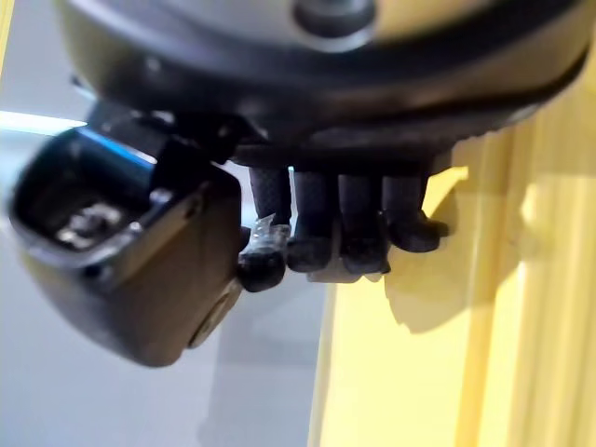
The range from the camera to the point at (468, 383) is 0.092 m.
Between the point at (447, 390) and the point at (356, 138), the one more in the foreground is the point at (356, 138).
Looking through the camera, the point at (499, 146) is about 0.085 m away.
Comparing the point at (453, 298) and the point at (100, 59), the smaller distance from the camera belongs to the point at (100, 59).
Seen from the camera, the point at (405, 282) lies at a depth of 0.135 m.
